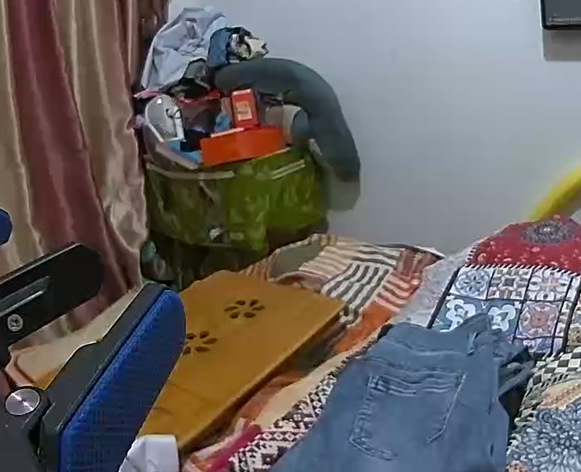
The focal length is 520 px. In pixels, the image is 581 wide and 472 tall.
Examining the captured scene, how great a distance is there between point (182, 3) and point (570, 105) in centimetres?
167.1

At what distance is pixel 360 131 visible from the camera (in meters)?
1.835

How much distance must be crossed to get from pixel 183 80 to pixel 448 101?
1052mm

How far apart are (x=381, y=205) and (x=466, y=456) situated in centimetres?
154.6

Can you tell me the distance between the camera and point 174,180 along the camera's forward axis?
1.852m

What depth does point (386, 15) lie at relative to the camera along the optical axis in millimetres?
1617

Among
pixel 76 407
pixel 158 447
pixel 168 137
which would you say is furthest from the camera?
pixel 168 137

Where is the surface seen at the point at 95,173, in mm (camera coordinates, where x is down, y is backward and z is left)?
(-206, -1836, 737)

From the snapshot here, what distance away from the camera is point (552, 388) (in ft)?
1.765

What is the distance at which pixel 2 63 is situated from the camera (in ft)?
4.802

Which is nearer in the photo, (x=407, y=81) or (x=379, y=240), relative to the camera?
(x=407, y=81)

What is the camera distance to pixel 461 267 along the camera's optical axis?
34.19 inches

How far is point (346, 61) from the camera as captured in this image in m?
1.769

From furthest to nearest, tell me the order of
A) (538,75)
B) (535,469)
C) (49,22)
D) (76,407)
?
1. (49,22)
2. (538,75)
3. (535,469)
4. (76,407)

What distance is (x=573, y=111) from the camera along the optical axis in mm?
1347

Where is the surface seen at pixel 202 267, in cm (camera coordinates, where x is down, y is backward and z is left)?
(13.2, -206.4, 35.4)

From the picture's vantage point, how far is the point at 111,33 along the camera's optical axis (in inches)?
71.92

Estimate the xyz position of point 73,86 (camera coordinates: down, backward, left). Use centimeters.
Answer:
(-50.2, -173.1, 81.6)

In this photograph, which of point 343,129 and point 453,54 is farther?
point 343,129

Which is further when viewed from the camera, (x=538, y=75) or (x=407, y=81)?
(x=407, y=81)

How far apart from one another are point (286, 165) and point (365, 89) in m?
0.389

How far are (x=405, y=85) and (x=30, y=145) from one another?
4.281 feet

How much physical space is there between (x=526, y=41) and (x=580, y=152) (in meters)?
0.383
